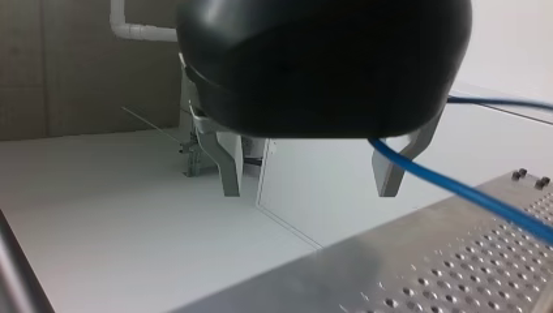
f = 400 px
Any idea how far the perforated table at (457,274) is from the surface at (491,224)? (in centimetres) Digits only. 12.0
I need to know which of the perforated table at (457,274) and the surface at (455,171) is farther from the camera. surface at (455,171)
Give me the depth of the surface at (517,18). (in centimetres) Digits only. 101.2
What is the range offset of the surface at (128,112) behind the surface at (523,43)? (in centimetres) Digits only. 133.1
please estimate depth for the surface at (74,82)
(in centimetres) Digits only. 209.3
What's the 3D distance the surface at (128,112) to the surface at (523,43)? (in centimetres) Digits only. 201.6
